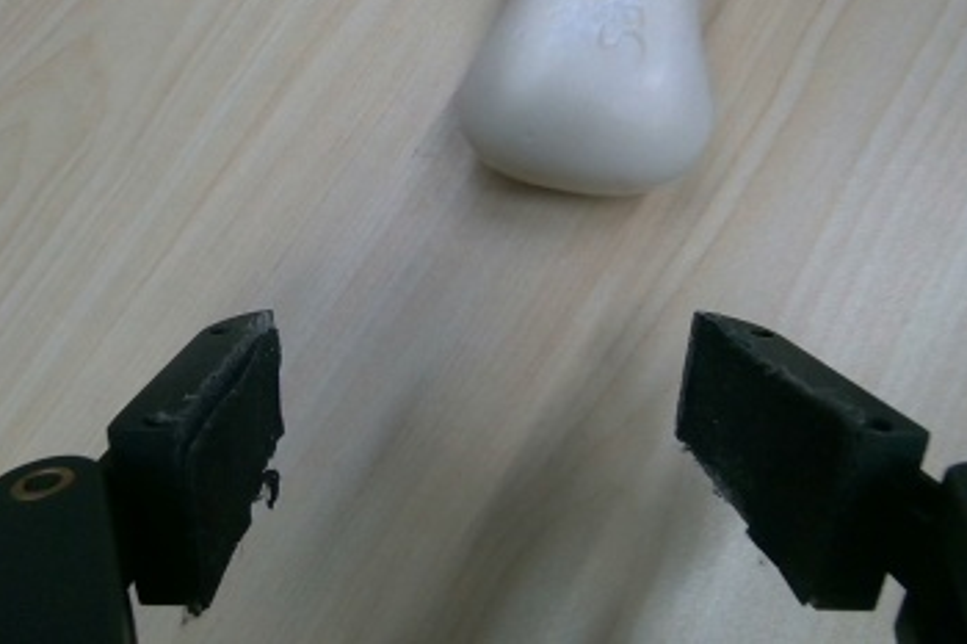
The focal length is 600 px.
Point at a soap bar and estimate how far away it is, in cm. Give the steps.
Location: (584, 103)
Endpoints: (462, 88), (708, 88)
Size in pixels = 708 - 462 = 246 px
Actual size: about 4.8 cm
Depth = focal length * actual size / size in pixels = 600 * 4.8 / 246 = 11.7 cm
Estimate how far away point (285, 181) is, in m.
0.151
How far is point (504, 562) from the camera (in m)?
0.125
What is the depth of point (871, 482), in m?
0.065
